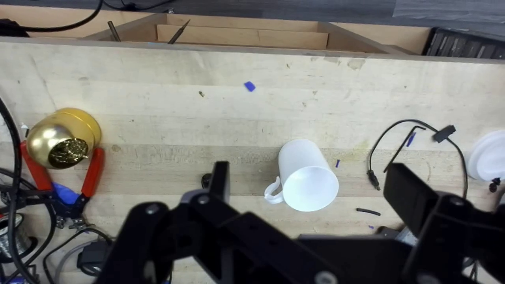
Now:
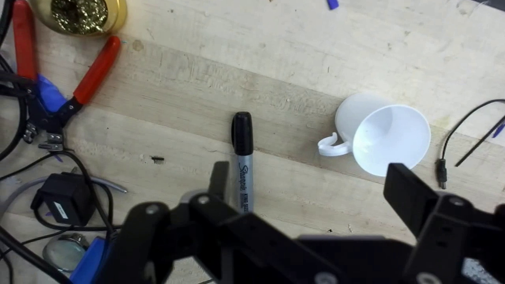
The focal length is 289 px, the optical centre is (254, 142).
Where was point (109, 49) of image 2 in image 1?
[97, 157]
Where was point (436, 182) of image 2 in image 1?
[373, 186]
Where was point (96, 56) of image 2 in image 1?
[89, 162]
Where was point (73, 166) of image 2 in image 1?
[97, 235]
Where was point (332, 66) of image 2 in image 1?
[265, 128]
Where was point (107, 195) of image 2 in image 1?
hidden
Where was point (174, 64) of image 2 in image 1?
[146, 153]
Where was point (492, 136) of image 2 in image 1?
[406, 145]
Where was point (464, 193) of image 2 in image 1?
hidden
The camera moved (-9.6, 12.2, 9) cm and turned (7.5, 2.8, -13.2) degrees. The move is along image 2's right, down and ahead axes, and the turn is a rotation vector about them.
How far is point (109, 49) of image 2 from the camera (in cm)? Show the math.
Same point in image 1: (97, 157)
Lens distortion: small
Without the rotation = (97, 157) rotated by (-7.5, -2.8, 13.2) degrees = (73, 157)
Disparity in y = 157 − 49 = 108 px
Pixels from centre = 157 − 142 = 15 px
Depth = (focal length × move down − pixels from centre × move ahead) ÷ disparity = (289 × 12.2 − 15 × 9) ÷ 108 = (3525.8 − 135) ÷ 108 = 3390.8 ÷ 108 = 31.4 cm
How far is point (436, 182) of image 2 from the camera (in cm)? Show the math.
Same point in image 1: (373, 186)
Lens distortion: small
Without the rotation = (373, 186) rotated by (-7.5, -2.8, 13.2) degrees = (343, 249)
Disparity in x = 343 − 436 = -93 px
Pixels from centre = 343 − 254 = 89 px
Depth = (focal length × move right − pixels from centre × move ahead) ÷ disparity = (289 × (-9.6) − 89 × 9) ÷ (-93) = (-2774.4 − 801) ÷ (-93) = -3575.4 ÷ (-93) = 38.4 cm
